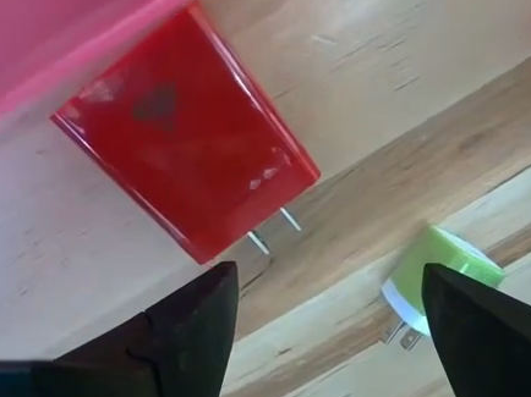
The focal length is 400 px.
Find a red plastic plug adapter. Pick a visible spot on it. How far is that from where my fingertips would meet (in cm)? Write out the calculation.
Where the fingertips would meet: at (329, 286), depth ≈ 11.0 cm
Red plastic plug adapter: at (174, 121), depth ≈ 9.8 cm
Ahead = object depth - fingertip depth = 9.8 - 11.0 = -1.2 cm
Right of the fingertips ≈ -3.9 cm
Down from the fingertips ≈ -4.3 cm
Total distance = sqrt(ahead^2 + right^2 + down^2) = sqrt((-1.2)^2 + (-3.9)^2 + (-4.3)^2) = 5.9 cm
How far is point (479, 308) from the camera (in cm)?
7.8
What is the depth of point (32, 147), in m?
0.117
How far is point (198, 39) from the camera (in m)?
0.091
